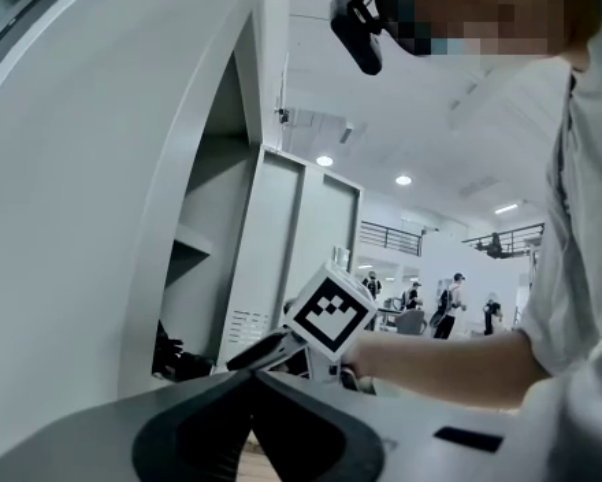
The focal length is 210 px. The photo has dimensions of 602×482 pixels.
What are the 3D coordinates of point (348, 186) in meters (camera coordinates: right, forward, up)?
(0.109, 0.480, 0.123)

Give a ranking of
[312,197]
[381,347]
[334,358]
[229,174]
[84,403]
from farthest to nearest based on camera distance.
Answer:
[312,197] > [229,174] > [381,347] > [334,358] > [84,403]

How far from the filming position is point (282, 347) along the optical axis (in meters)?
0.211

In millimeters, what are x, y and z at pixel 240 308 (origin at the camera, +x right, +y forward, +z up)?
(-106, 343, -121)

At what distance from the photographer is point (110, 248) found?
0.063m

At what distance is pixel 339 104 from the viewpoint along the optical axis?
1.868 m

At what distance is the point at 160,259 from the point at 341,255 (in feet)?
1.317

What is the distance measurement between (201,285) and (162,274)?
0.275 m

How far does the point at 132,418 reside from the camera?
3.9 centimetres

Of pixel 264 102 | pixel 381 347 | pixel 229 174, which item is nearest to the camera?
pixel 381 347

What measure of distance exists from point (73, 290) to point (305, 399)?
11.4 cm

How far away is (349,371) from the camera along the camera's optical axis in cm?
20.4

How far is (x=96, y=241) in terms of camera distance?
62 millimetres

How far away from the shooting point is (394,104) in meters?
1.781

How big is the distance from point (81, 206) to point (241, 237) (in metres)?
0.289

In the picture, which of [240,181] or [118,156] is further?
[240,181]

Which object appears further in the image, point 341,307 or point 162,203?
point 341,307

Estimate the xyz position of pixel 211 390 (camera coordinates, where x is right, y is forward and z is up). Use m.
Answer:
(-0.036, 0.069, -0.065)

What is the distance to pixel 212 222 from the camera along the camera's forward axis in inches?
14.19

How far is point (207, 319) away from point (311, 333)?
237 millimetres

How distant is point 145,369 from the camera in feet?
0.247

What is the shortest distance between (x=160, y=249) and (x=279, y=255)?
303mm

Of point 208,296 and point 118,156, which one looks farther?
point 208,296
